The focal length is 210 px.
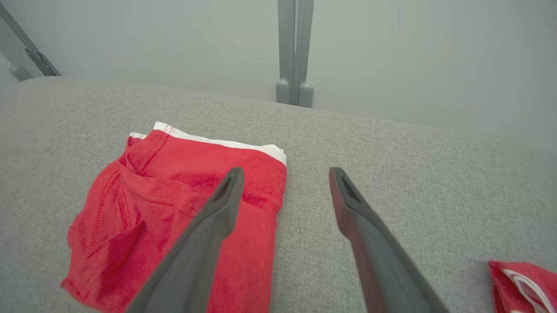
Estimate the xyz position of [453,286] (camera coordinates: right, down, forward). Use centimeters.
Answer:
(14.7, 11.0, 17.3)

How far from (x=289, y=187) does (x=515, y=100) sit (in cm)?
60.3

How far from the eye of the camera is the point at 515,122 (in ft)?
1.651

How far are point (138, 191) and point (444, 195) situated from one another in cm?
29.4

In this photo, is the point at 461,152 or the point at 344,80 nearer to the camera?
the point at 461,152

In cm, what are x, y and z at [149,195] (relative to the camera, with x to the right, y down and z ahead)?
(-9.6, 3.0, 15.9)

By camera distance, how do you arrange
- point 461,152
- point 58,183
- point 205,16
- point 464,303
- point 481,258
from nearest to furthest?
1. point 464,303
2. point 481,258
3. point 58,183
4. point 461,152
5. point 205,16

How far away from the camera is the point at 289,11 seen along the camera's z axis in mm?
469

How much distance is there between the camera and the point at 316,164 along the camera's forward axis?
0.252m

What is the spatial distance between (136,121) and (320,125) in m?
0.261

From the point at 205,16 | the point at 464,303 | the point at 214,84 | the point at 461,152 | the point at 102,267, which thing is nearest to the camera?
the point at 102,267

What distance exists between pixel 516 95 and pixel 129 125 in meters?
0.767

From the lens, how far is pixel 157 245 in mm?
157

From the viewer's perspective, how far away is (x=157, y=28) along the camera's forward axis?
0.586 meters

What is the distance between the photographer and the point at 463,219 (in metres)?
0.211

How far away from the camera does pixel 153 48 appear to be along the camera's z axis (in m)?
0.638

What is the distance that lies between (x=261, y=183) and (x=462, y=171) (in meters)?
0.242

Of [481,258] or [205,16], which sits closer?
[481,258]

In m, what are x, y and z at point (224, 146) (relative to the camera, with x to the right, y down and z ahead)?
(-0.053, -0.009, 0.213)

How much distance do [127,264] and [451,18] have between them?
0.607m

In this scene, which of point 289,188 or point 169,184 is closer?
point 169,184

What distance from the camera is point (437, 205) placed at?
0.221 metres

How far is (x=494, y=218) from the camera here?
0.696 feet
